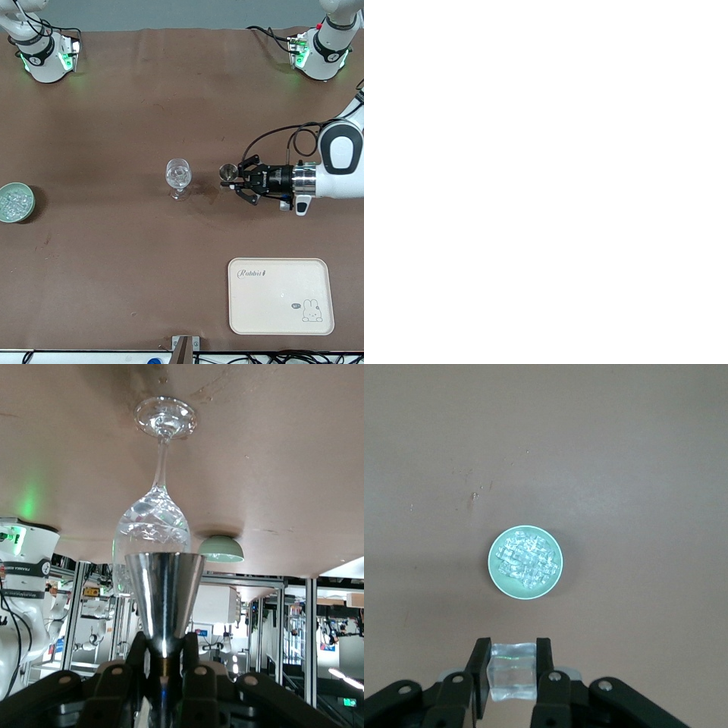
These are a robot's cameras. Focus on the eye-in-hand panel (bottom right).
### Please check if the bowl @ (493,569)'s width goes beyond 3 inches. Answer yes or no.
yes

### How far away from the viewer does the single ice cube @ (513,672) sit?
Close to 5.6 inches.

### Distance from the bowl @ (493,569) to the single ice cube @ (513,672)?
Approximately 16.3 inches.

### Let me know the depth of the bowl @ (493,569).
21.6 inches or so.

